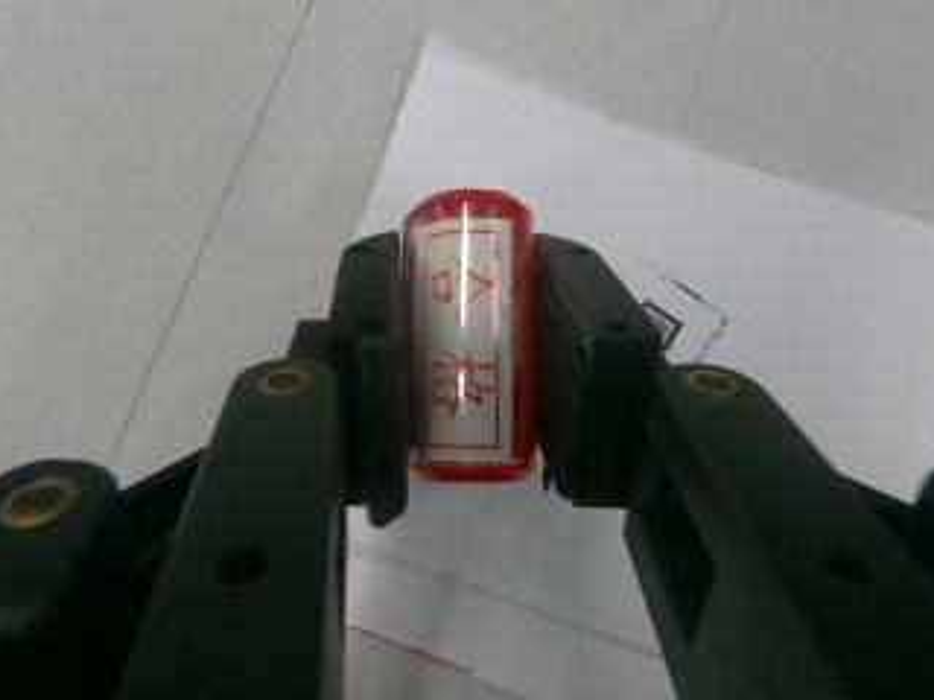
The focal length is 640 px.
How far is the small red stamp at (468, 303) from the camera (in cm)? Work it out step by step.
Real span ≈ 4.7 cm
Opposite edges: (468, 191), (468, 479)
Span in the image = 479 - 191 = 288 px
Depth = focal length * real span / span in the image = 640 * 4.7 / 288 = 10.4 cm
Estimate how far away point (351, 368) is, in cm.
8.5
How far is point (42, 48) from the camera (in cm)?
14.9
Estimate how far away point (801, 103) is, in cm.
14.5
